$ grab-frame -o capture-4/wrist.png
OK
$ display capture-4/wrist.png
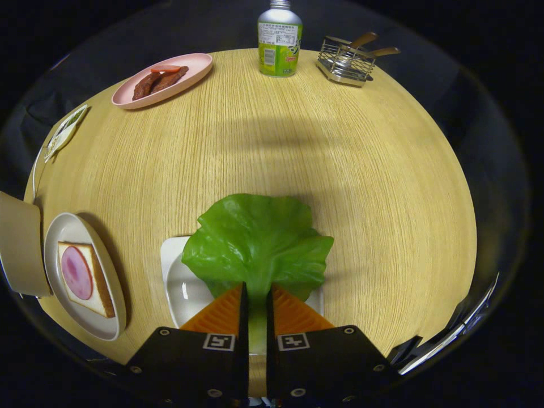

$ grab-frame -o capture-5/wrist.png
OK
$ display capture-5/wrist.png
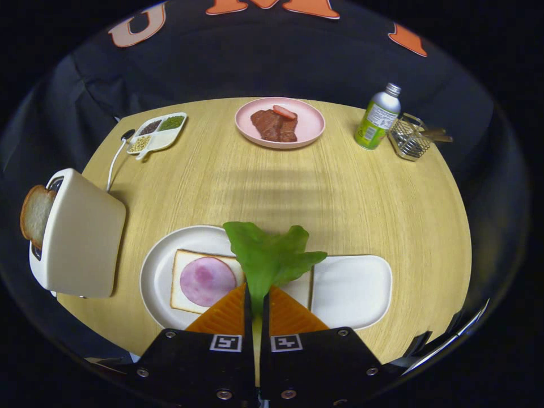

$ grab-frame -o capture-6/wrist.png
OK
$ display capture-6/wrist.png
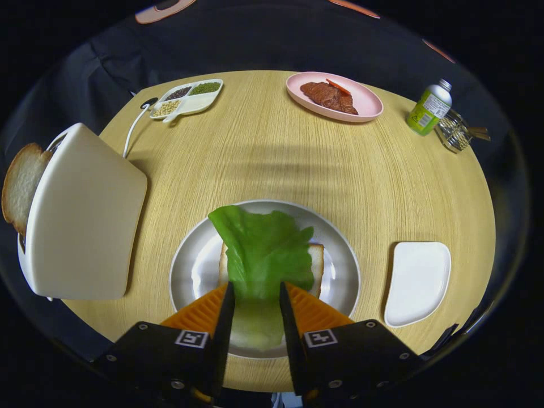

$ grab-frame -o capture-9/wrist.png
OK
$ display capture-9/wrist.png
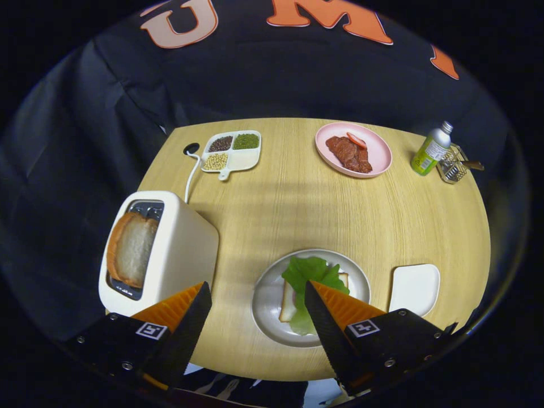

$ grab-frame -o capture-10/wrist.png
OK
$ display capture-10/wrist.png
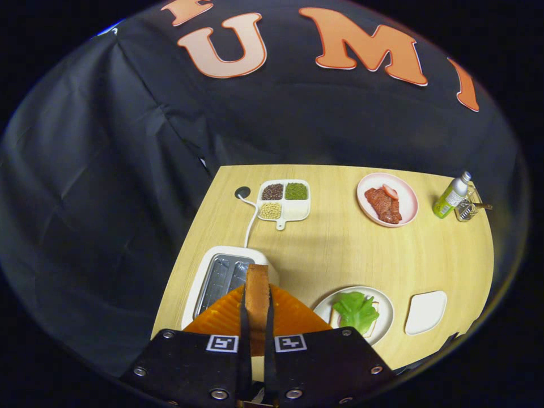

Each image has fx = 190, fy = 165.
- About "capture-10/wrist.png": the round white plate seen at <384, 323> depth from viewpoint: 27.6 cm.
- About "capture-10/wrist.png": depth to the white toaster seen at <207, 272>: 28.8 cm.
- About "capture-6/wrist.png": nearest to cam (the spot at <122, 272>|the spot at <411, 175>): The spot at <122, 272>.
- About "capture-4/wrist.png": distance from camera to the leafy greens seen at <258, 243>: 14.3 cm.
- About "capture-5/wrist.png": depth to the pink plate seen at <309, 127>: 41.4 cm.
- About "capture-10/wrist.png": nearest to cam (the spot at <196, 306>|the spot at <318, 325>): The spot at <318, 325>.
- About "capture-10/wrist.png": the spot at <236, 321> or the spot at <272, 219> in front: The spot at <236, 321>.
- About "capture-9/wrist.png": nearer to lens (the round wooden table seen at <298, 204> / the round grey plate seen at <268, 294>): The round grey plate.
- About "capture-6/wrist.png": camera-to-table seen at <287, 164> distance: 26.1 cm.
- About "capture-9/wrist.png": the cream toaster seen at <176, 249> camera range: 19.2 cm.
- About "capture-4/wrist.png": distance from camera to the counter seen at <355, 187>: 18.8 cm.
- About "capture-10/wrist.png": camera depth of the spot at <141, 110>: 56.5 cm.
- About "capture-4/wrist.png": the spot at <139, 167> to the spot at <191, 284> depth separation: 3.8 cm.
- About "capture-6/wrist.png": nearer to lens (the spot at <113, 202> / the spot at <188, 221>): The spot at <113, 202>.
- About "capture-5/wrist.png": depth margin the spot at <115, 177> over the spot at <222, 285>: 11.5 cm.
